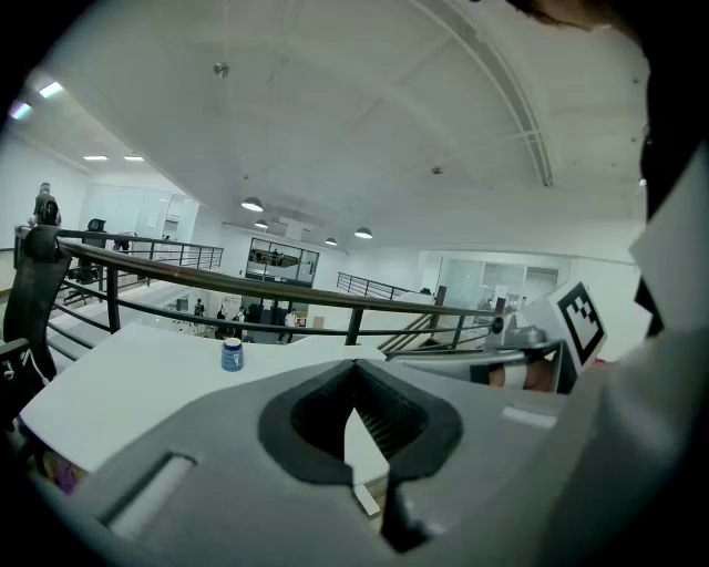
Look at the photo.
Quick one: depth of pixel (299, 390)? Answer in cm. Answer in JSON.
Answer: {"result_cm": 6.9}
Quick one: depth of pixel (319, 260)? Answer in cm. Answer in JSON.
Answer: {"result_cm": 674.3}
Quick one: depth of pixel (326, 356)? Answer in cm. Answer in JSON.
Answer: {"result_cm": 75.6}
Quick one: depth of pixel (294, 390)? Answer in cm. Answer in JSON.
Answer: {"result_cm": 6.8}
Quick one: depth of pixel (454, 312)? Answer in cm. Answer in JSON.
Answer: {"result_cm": 164.8}
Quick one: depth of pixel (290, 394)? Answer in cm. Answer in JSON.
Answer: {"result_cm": 6.5}
